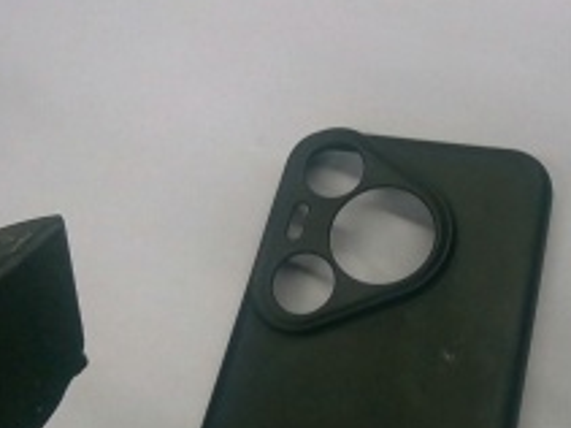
- Would you say the black phone case at (x=374, y=369) lies more than 60 mm from where the camera is?
A. Yes
B. No
- A. Yes
- Next, the distance between pixel (x=106, y=255) and the black phone case at (x=374, y=369).
A. 15 mm
B. 28 mm
C. 52 mm
D. 98 mm
- D. 98 mm
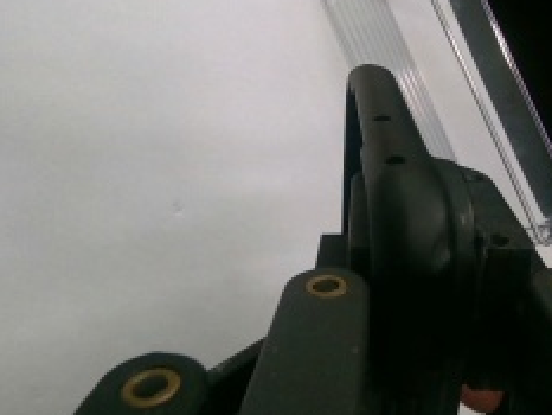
- Would you say pixel (x=235, y=224) lies more than 150 mm from where the camera is?
A. No
B. Yes
- B. Yes
- Next, the distance between pixel (x=235, y=224) and the case at (x=401, y=186).
A. 62 mm
B. 155 mm
C. 40 mm
D. 98 mm
- B. 155 mm
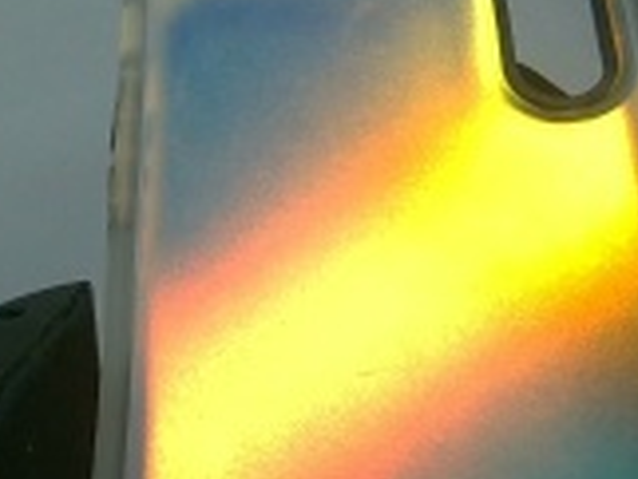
- Would you say the case at (x=429, y=385) lies more than 50 mm from where the camera is?
A. No
B. Yes
- B. Yes
- Next, the distance between the case at (x=429, y=385) and pixel (x=283, y=219). No need to be exact.
- 24 mm
